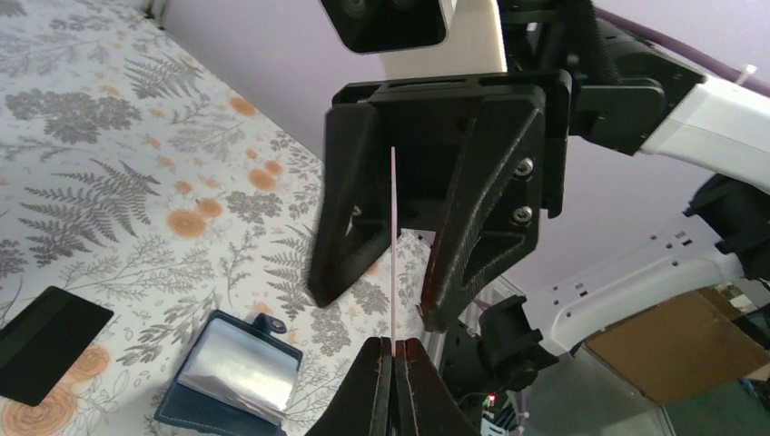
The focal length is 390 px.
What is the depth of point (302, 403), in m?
0.388
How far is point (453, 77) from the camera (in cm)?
15.9
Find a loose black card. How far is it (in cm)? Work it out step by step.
Location: (44, 344)
Edges: (14, 318), (71, 366)
Size in pixels = √((71 − 14)² + (366 − 318)²) = 75 px
Real size ≈ 5.6 cm
Distance = focal length × real size / size in pixels = 390 × 5.6 / 75 = 29.1 cm
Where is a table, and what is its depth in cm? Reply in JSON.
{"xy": [204, 263], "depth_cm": 42.5}
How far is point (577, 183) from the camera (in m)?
0.676
